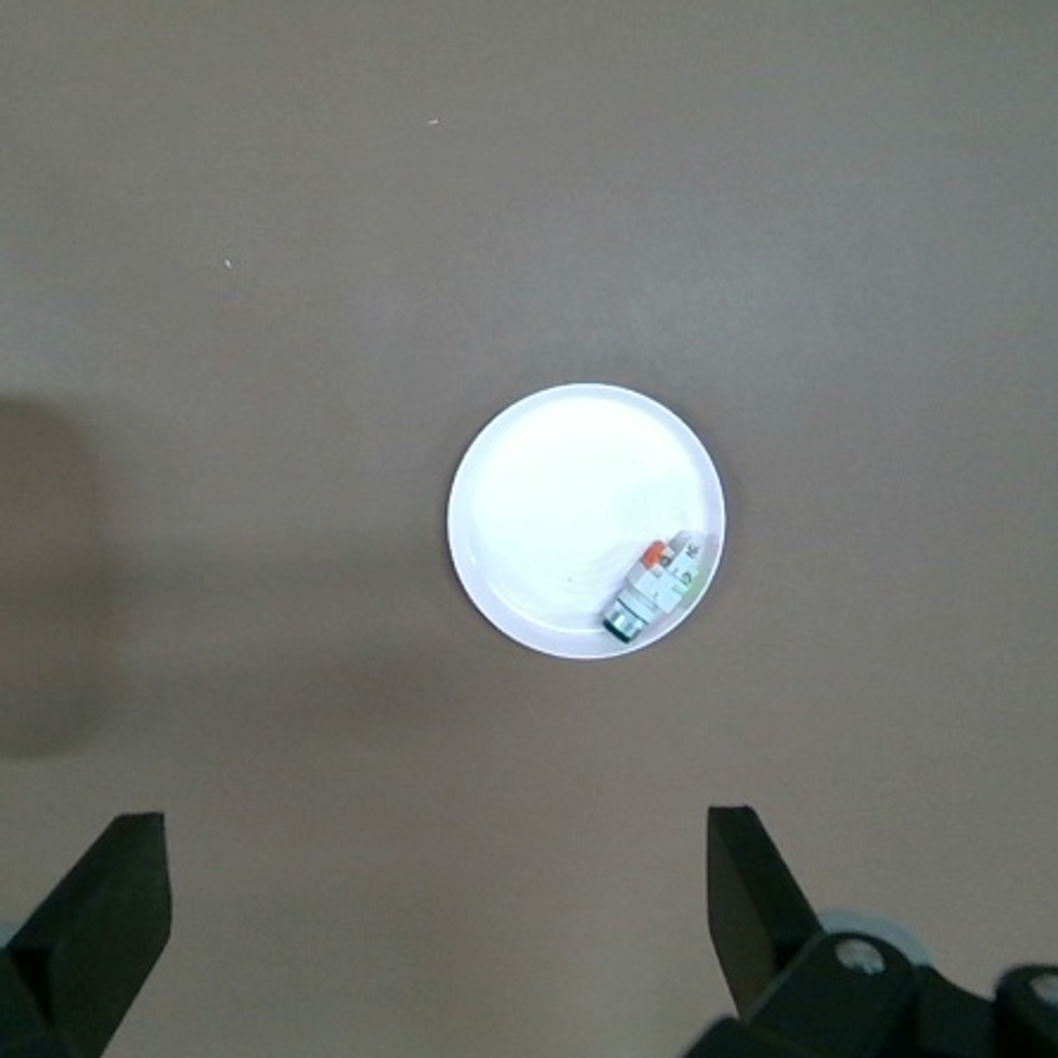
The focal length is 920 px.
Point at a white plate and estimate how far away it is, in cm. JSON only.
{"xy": [583, 476], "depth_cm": 62.3}
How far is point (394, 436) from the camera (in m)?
0.627
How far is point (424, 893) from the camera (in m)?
0.655
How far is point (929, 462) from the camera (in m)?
0.618
